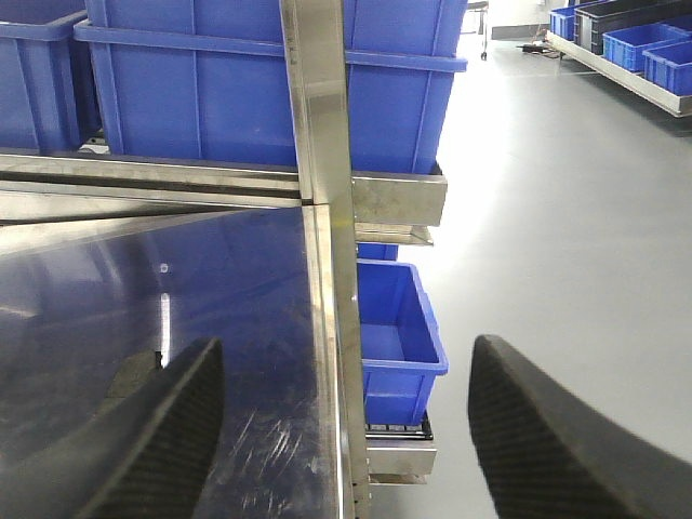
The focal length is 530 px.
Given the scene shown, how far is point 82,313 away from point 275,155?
33.0 centimetres

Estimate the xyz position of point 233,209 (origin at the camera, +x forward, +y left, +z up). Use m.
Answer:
(0.677, 0.141, 0.044)

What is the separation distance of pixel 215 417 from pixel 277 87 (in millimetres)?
612

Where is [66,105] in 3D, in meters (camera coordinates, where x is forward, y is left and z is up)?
(0.687, 0.353, 0.176)

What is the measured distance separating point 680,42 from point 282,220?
319.6cm

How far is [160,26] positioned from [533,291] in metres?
1.447

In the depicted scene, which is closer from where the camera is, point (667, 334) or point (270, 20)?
point (270, 20)

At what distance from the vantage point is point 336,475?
0.335 meters

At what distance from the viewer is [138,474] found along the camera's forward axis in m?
0.073

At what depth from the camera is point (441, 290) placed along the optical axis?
1.773m

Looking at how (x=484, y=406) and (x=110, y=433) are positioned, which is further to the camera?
(x=484, y=406)

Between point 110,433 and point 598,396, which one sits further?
point 598,396

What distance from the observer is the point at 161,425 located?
8.3 cm

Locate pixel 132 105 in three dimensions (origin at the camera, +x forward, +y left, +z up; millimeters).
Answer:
(689, 270, 177)

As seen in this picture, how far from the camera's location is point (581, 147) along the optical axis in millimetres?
2744

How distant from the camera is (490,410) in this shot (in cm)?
10.7

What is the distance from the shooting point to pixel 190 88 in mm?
677

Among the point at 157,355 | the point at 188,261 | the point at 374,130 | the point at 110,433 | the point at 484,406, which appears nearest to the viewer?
the point at 110,433

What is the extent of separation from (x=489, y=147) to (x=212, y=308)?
8.382 feet

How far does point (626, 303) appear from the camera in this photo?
65.87 inches

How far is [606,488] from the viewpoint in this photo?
66 millimetres

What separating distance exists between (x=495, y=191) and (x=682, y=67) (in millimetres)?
1273

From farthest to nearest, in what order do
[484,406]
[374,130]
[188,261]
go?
[374,130]
[188,261]
[484,406]
